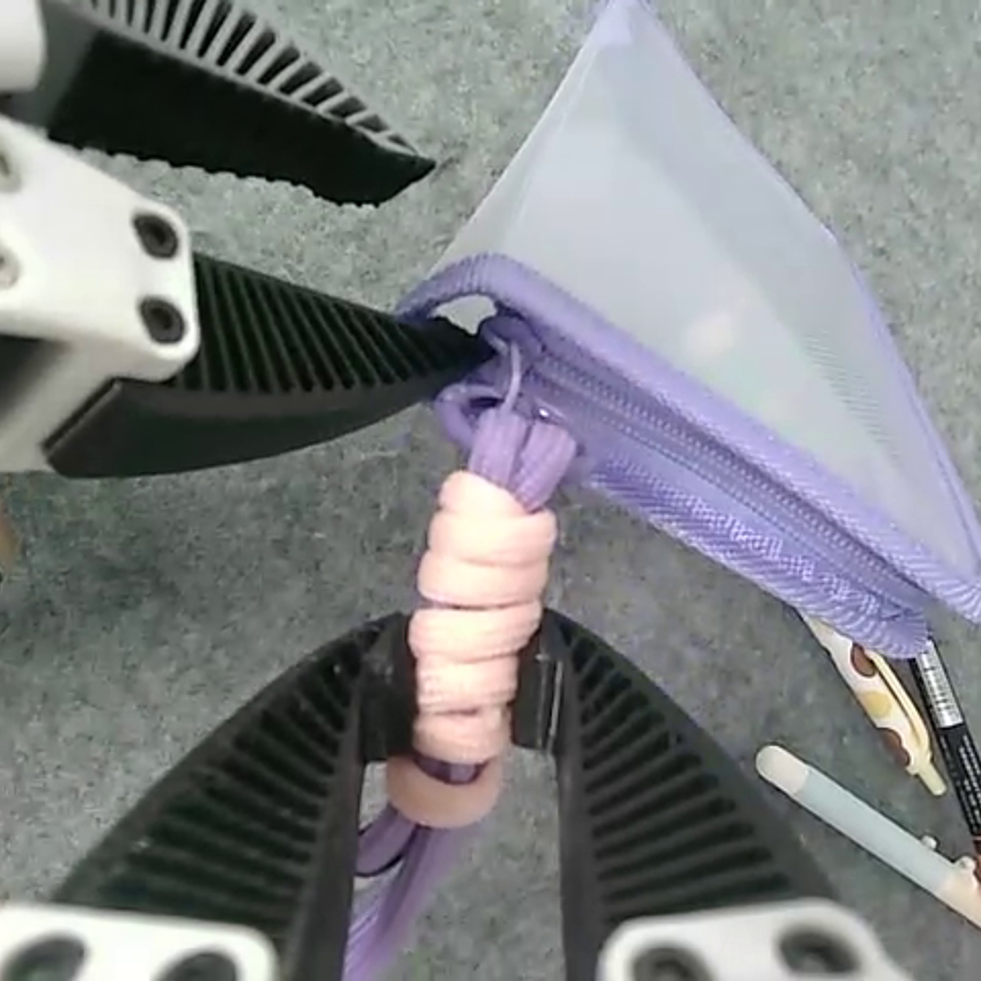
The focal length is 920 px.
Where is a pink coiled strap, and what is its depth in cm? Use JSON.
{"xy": [479, 563], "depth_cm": 12.3}
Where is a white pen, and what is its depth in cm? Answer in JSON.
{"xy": [857, 808], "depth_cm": 29.6}
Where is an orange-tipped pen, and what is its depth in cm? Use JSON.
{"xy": [969, 787], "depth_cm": 29.6}
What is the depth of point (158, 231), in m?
0.103
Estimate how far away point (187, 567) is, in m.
0.283
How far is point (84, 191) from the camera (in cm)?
9.4
